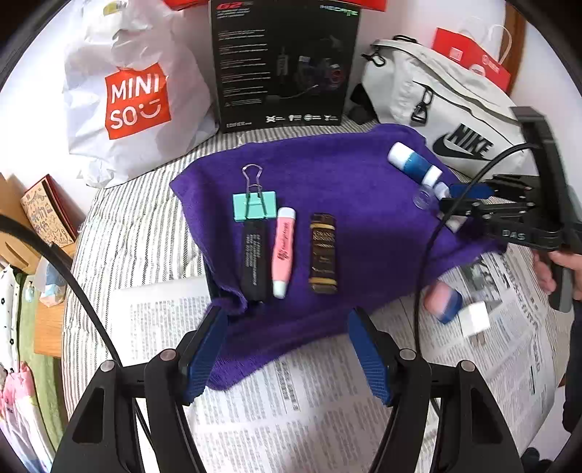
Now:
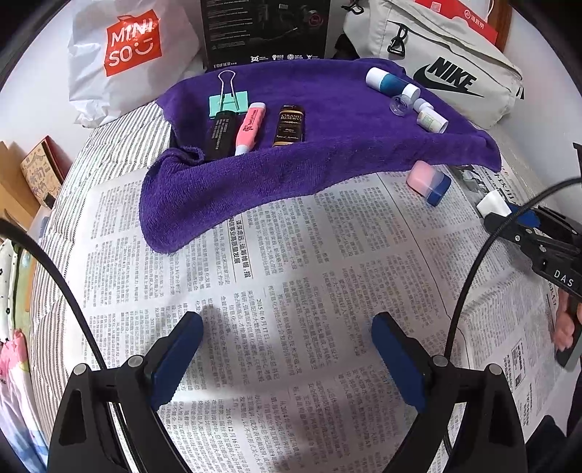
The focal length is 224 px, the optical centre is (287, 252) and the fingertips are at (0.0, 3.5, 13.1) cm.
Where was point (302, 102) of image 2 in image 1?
[330, 201]
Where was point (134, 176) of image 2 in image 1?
[164, 292]
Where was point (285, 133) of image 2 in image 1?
[321, 265]
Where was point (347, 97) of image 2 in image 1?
[372, 187]
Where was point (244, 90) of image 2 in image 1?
[271, 190]
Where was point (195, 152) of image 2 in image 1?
[236, 295]
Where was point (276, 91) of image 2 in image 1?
[300, 179]
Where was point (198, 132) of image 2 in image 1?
[226, 247]
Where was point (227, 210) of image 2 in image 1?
[273, 353]
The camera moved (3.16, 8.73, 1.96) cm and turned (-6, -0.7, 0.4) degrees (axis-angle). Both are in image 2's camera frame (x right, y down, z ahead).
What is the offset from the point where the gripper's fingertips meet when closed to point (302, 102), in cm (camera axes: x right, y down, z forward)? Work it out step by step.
In image 1: (330, 201)
Lens distortion: too large to triangulate
Depth: about 21.0 cm
Right of the camera: about 1.7 cm
Down from the camera: about -17.0 cm
Offset = (right, down, depth) - fingertips = (1.7, -17.0, 21.0) - (0.0, 3.5, 13.1) = (1.7, -20.5, 7.9) cm
Between the fingers? no
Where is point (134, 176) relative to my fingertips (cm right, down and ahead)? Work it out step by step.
In image 1: (164, 292)
Lens distortion: too large to triangulate
Depth: about 16.2 cm
Right of the camera: about -14.1 cm
Down from the camera: about -7.0 cm
Offset = (right, down, depth) - fingertips = (-14.1, -7.0, 16.2) - (0.0, 3.5, 13.1) = (-14.1, -10.5, 3.1) cm
Between the fingers? no
